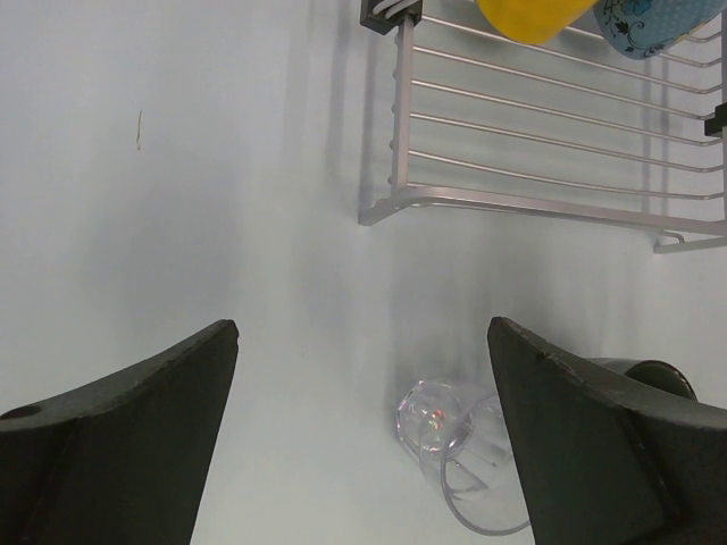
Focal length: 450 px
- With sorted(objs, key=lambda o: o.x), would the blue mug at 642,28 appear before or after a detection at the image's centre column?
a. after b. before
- a
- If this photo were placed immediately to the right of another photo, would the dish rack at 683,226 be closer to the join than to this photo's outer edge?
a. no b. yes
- a
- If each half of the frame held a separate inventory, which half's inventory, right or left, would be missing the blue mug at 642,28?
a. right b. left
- b
